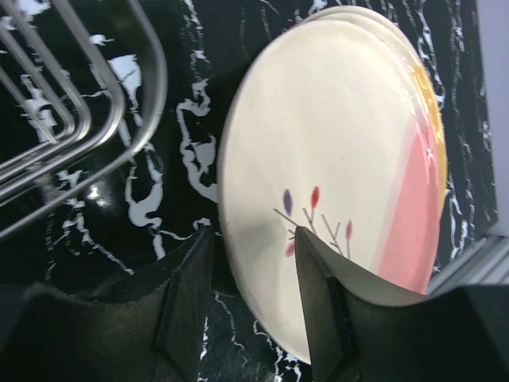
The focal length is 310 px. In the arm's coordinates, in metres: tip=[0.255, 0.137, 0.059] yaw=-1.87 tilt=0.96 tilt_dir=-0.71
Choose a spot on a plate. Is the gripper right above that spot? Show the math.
Plate: at (328, 150)
Where the gripper would land: (253, 234)
Gap right in the picture ~ 0.056 m
Gap up in the picture ~ 0.045 m
Picture right, in the arm's axes = (cos(yaw), sin(yaw)) = (cos(-1.87), sin(-1.87)) = (-0.295, -0.956)
Picture up, in the arm's axes = (-sin(yaw), cos(yaw)) = (0.956, -0.295)
Move = gap right * picture right + gap up * picture up = 0.056 * (-0.295, -0.956) + 0.045 * (0.956, -0.295) = (0.026, -0.067) m
Target = tip + move = (0.255, 0.137) + (0.026, -0.067) = (0.281, 0.070) m
Length of the move = sqrt(0.026**2 + (-0.067)**2) = 0.072 m
Lined up (within 0.02 m)? 0.072 >= 0.02, so no
